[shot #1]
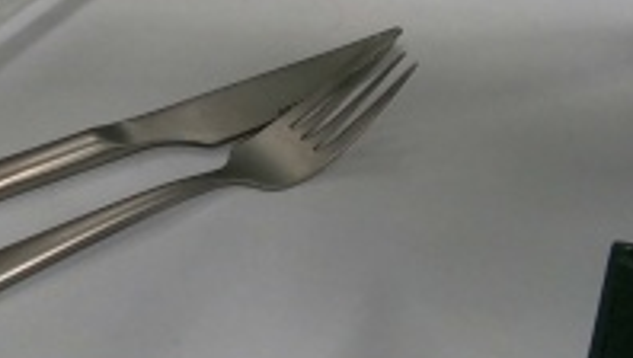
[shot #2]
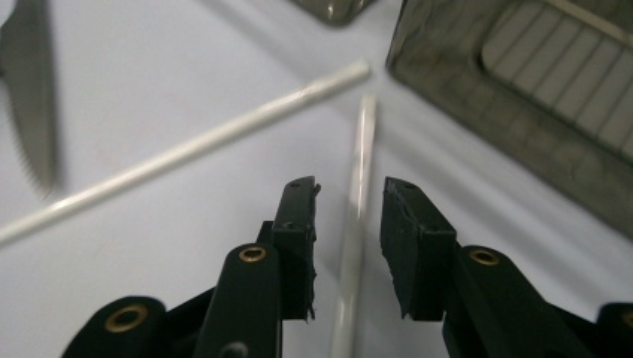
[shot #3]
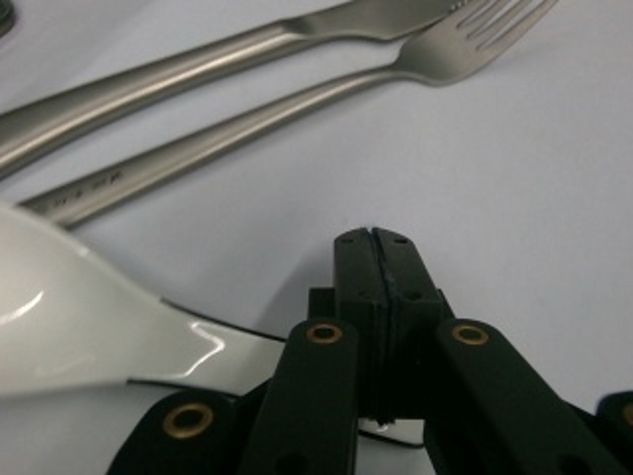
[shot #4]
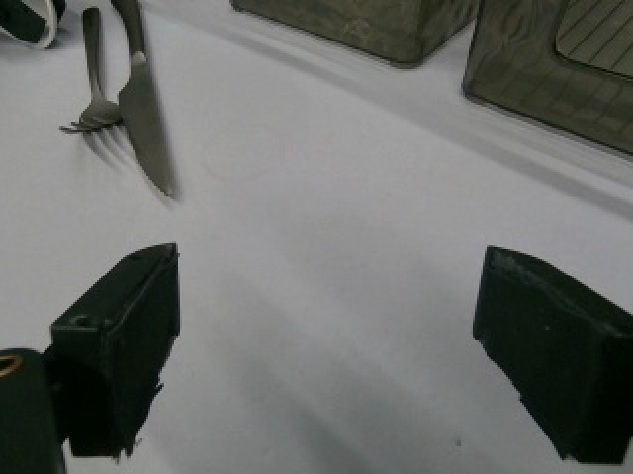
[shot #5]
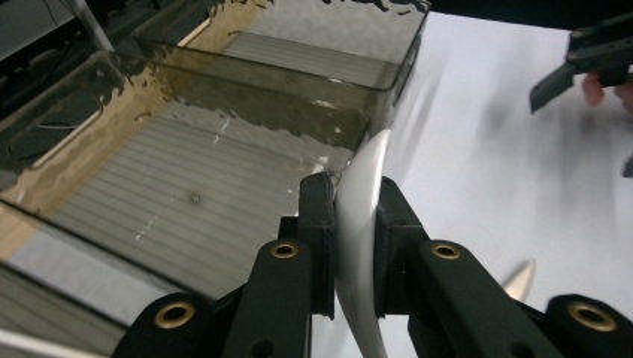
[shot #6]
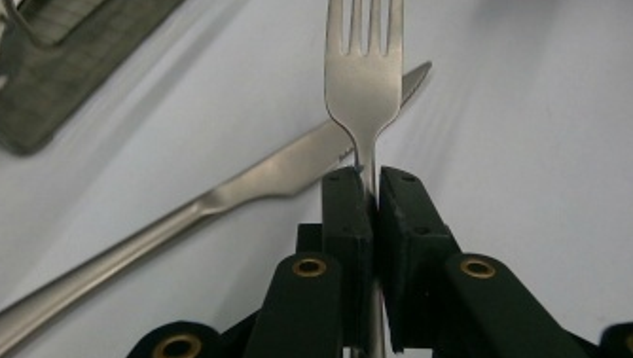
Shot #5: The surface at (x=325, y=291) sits 82 mm from the camera.
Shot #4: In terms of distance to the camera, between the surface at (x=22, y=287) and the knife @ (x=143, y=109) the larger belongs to the knife @ (x=143, y=109).
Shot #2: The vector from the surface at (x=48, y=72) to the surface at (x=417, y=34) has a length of 161 mm.
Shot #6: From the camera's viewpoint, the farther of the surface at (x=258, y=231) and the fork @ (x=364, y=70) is the surface at (x=258, y=231).
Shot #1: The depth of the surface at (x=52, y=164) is 188 mm.
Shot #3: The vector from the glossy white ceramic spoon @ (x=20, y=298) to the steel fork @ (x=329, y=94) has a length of 98 mm.
